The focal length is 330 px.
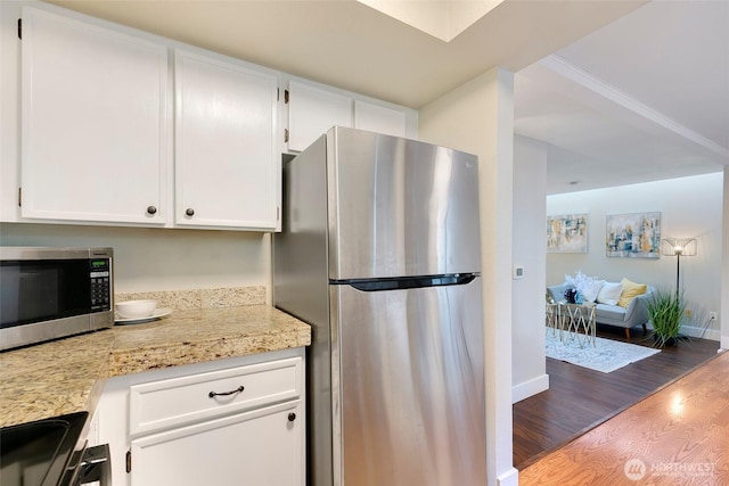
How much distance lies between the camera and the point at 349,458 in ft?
3.77

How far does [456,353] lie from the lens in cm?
141

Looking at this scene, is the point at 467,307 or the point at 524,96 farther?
the point at 524,96

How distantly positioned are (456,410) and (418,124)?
1.60 metres

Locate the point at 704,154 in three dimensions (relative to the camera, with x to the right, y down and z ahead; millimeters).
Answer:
(3691, -964, 3553)

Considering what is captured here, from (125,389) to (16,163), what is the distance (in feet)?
2.88

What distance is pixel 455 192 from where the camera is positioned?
4.75 feet

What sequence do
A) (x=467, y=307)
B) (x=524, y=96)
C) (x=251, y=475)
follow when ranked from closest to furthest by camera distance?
(x=251, y=475)
(x=467, y=307)
(x=524, y=96)

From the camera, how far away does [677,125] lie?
286 centimetres

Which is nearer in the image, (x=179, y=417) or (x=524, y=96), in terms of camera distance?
(x=179, y=417)

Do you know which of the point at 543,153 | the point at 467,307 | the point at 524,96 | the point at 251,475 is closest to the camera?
the point at 251,475

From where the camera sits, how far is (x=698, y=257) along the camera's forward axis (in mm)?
4902

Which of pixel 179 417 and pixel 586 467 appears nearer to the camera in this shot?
pixel 179 417

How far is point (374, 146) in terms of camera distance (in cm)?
124

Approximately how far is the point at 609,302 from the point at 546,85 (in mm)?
4565

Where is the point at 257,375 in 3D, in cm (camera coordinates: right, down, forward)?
(-39, 49, 121)

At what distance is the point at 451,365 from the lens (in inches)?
54.7

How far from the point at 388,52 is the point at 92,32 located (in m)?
1.17

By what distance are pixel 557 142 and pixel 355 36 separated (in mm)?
2674

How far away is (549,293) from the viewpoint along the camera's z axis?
5141 mm

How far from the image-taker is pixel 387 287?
125 centimetres

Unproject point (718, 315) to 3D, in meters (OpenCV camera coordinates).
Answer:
(5.10, 1.05, 4.72)

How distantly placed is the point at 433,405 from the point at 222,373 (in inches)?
32.3
